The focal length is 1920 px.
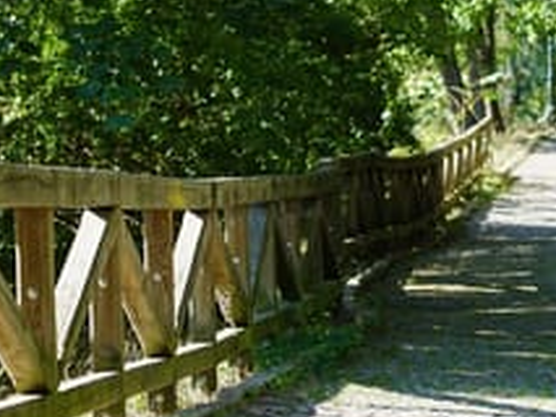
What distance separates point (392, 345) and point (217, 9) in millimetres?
2999

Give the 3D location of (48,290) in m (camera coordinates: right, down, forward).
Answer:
(-0.91, 0.33, 7.83)

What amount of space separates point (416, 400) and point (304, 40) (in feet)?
20.1

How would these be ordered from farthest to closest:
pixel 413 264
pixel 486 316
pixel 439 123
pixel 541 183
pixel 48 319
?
pixel 439 123 → pixel 541 183 → pixel 413 264 → pixel 486 316 → pixel 48 319

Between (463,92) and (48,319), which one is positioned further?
(463,92)

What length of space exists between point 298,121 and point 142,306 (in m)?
11.1

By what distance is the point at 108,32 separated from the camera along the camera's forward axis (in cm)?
1191

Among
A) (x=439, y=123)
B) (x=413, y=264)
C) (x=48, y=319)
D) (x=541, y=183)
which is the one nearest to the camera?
(x=48, y=319)

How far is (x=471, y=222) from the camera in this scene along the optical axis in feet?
104

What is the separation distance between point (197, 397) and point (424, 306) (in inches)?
300

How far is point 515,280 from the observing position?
69.5ft

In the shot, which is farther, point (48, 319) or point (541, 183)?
point (541, 183)

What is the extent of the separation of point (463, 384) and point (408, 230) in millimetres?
13312

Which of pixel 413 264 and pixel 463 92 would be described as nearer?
pixel 413 264

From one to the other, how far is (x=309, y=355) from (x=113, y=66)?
2607 mm

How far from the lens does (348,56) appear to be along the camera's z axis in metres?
20.5

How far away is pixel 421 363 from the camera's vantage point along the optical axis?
1372cm

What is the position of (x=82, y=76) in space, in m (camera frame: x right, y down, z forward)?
(-1.21, -0.82, 12.09)

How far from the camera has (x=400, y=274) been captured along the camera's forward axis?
2205 centimetres

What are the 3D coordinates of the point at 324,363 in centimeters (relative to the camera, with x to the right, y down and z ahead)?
(32, 106, 1317)

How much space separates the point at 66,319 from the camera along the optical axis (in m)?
8.24

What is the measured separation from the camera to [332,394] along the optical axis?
1181 cm

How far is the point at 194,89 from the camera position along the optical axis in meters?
20.1
